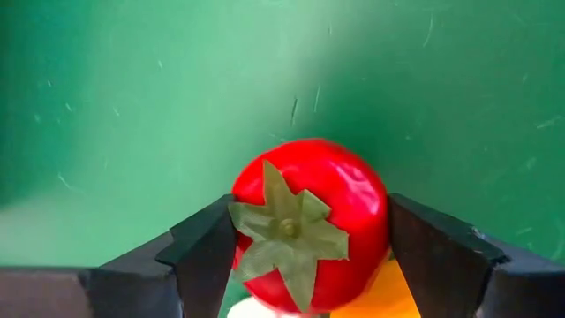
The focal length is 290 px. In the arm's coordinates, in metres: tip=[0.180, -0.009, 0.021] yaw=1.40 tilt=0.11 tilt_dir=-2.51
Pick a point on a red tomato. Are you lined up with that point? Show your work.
Red tomato: pixel (308, 220)
Spot straight below the gripper: (311, 211)
Gap right in the picture ≈ -0.001 m
Gap up in the picture ≈ 0.006 m (measured parallel to the ground, though from here the point appears below the landing spot)
Picture right, in the arm's axes = (cos(yaw), sin(yaw)) = (cos(1.40), sin(1.40)) = (0.170, 0.985)
Picture up, in the arm's axes = (-sin(yaw), cos(yaw)) = (-0.985, 0.170)
Move = gap right × picture right + gap up × picture up = -0.001 × (0.170, 0.985) + 0.006 × (-0.985, 0.170) = (-0.006, 0.000) m
Goal = tip + move = (0.180, -0.009) + (-0.006, 0.000) = (0.174, -0.009) m
Length of the move = √((-0.006)² + 0.000²) = 0.006 m
Lined up (within 0.02 m)? 0.006 < 0.02, so yes
